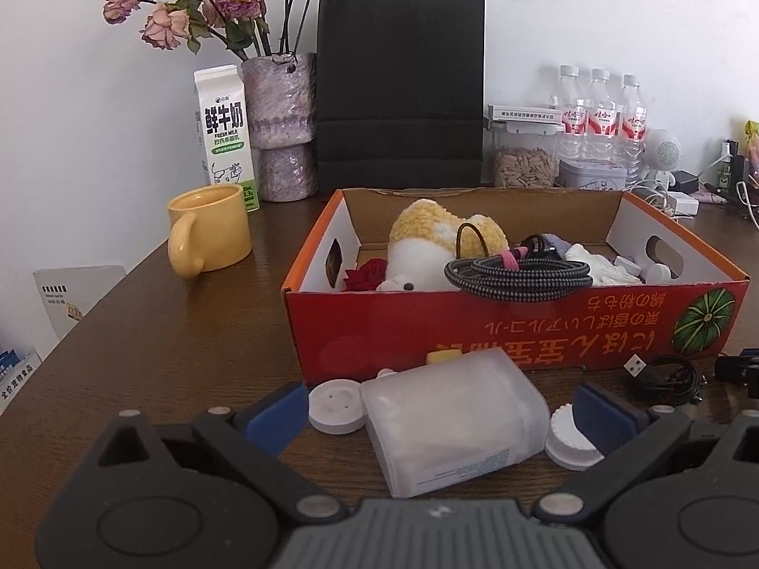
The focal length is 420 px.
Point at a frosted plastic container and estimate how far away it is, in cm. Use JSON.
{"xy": [449, 430], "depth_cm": 18.6}
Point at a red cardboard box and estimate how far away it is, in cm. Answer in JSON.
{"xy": [499, 328], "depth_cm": 24.7}
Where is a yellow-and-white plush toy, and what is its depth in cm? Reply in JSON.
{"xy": [437, 245], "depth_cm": 31.1}
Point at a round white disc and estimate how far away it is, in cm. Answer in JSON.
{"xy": [336, 406], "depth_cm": 23.5}
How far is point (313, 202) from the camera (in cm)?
62.8
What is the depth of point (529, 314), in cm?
24.4
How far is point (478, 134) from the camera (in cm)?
59.5
